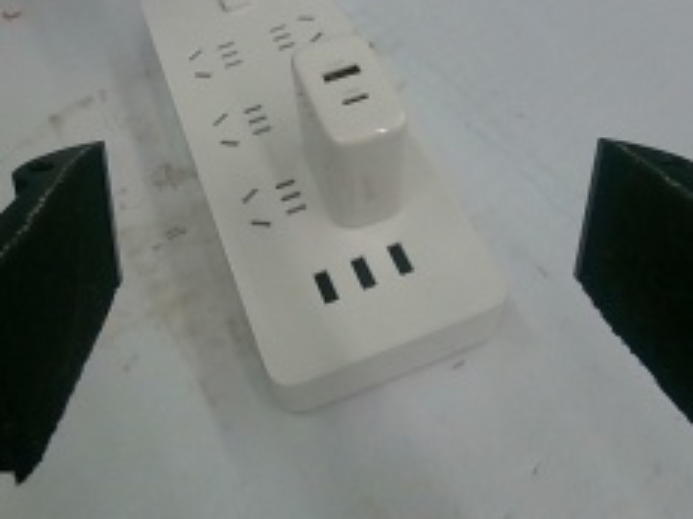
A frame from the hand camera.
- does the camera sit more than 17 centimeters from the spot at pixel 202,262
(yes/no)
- yes
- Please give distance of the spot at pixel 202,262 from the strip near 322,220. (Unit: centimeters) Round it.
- 6 centimeters
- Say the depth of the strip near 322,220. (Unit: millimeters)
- 239 millimeters
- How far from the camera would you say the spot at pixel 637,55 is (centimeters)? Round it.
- 31 centimeters
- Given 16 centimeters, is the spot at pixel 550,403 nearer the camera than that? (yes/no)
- no
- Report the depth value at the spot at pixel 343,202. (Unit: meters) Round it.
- 0.23 meters
